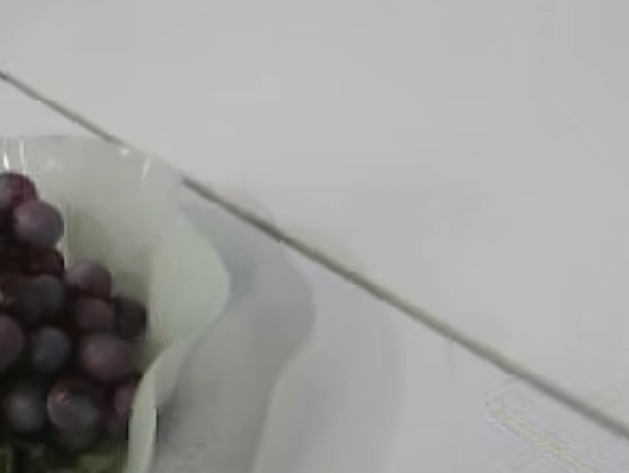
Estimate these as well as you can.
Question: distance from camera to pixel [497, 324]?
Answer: 36.0cm

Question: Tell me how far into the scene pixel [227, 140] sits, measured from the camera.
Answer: 48.4cm

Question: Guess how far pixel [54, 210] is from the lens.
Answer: 38.8cm

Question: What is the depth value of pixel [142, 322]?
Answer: 38.8cm

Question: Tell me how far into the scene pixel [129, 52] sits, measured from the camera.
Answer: 56.8cm

